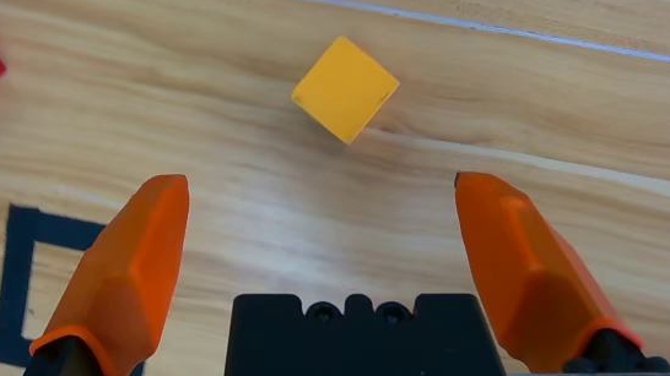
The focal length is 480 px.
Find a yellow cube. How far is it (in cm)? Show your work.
Position in the image: (342, 90)
Edge pixels: (318, 121), (371, 58)
Size in the image = √((371 − 318)² + (121 − 58)²) = 82 px
Physical size ≈ 4.0 cm
Depth = focal length × physical size ÷ size in the image = 480 × 4.0 ÷ 82 = 23.4 cm
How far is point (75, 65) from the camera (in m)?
0.29
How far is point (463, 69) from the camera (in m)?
0.27
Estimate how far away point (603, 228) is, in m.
0.27
